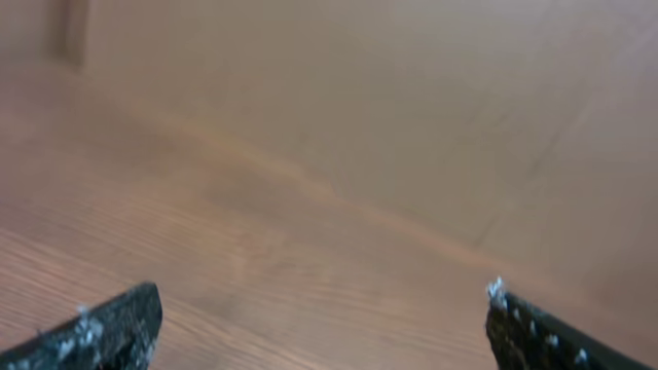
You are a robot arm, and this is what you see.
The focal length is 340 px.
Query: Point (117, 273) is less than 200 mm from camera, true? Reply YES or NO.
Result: NO
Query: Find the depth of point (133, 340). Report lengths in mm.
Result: It's roughly 82 mm from the lens.
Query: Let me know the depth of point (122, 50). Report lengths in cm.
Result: Maybe 58.6 cm.
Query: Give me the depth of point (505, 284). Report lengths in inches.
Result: 22.7 in, roughly.
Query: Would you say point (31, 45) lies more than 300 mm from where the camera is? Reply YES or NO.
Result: YES
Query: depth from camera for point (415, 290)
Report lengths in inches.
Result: 18.0 in.
